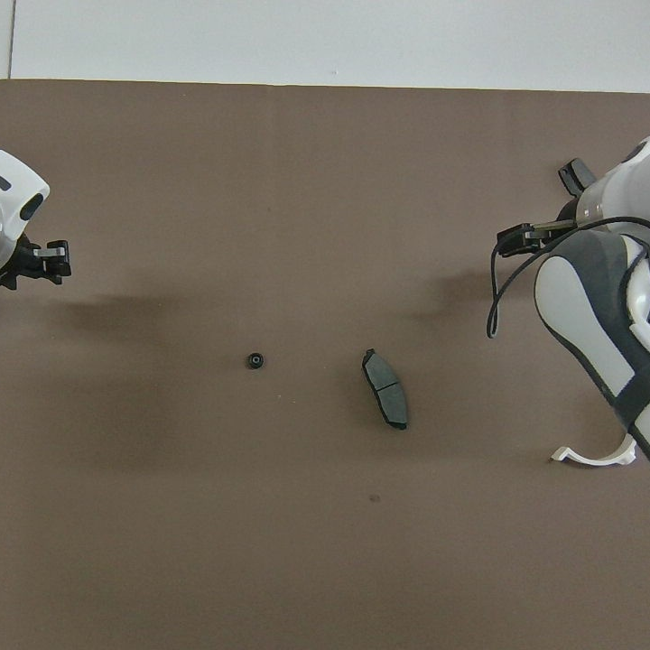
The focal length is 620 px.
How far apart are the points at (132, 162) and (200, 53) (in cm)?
19.9
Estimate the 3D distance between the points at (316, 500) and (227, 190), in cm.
45.8
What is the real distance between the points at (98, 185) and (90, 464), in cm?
39.9
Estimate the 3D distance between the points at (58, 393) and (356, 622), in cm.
51.1
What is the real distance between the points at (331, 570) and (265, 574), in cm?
9.0
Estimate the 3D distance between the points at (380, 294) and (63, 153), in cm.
50.9
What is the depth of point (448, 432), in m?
0.86
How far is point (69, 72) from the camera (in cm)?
92.8
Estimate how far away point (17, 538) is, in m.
0.84
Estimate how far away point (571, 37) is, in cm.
95.1
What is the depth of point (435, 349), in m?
0.88
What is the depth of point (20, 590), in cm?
82.1
